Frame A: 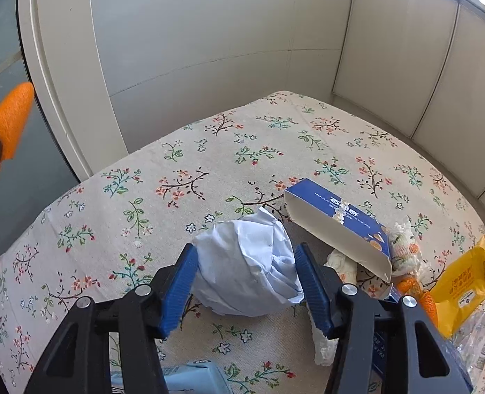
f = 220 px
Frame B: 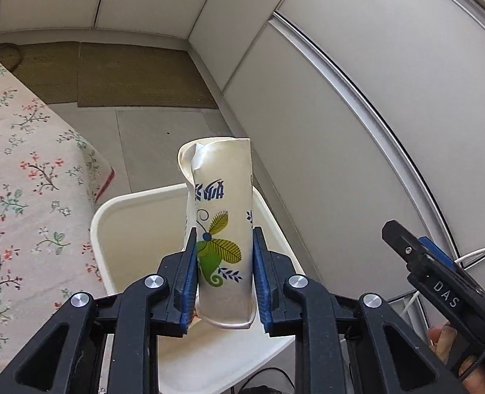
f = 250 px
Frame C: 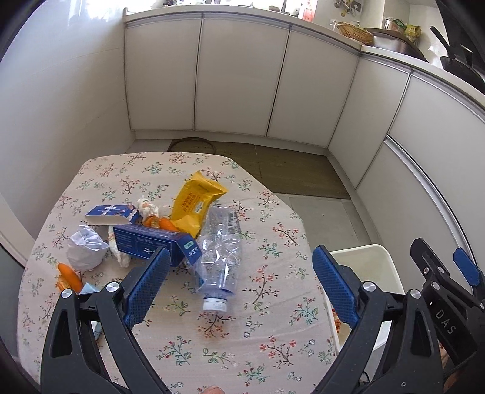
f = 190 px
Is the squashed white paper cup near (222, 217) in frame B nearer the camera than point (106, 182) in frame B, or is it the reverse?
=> squashed white paper cup near (222, 217) in frame B
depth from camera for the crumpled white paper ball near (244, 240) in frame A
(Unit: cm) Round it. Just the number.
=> 11
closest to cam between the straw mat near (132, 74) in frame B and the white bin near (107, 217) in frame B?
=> white bin
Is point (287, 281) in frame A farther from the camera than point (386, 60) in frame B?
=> no
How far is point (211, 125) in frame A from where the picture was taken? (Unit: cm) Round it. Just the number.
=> 28
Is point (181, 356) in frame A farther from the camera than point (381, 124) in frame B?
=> no
